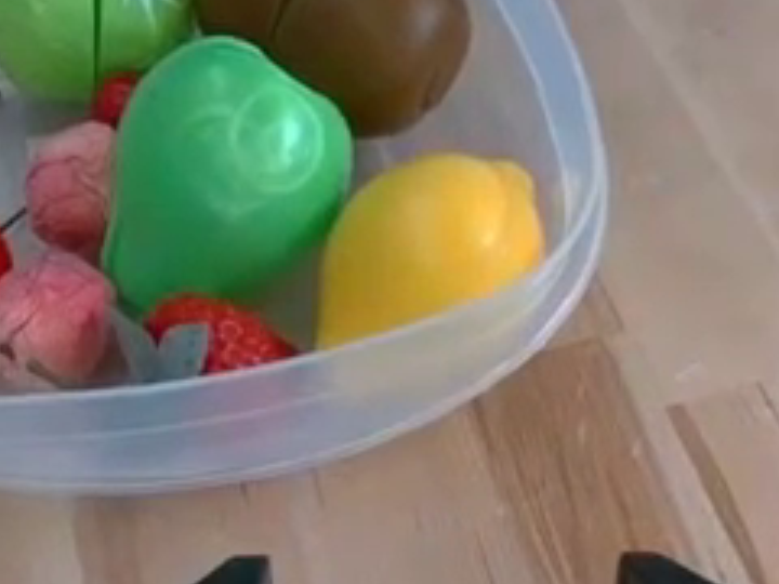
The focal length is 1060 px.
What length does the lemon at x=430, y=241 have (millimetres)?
48 mm.
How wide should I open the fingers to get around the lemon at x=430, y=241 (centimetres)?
3 cm.
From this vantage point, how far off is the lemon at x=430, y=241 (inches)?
8 in.
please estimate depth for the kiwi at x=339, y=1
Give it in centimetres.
23 cm.
